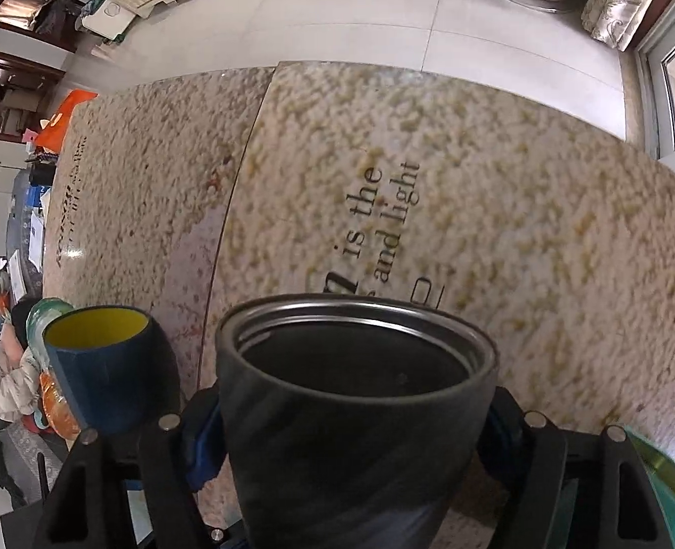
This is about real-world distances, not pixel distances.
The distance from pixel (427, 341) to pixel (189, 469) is 0.086 meters.
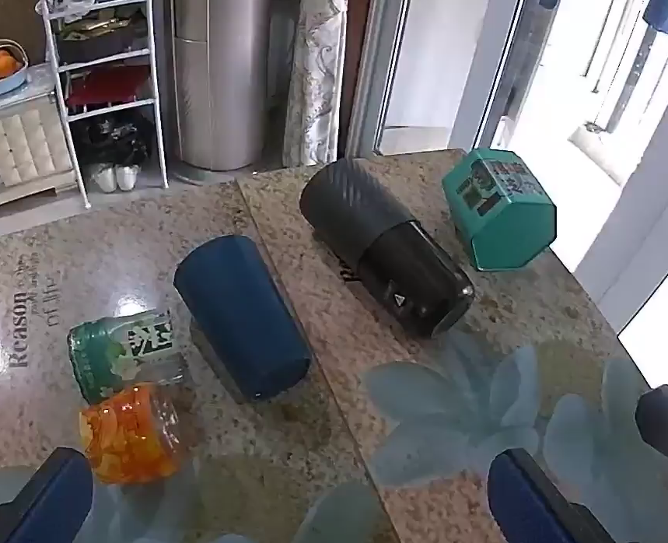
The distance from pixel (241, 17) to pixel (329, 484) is 1.399 meters.
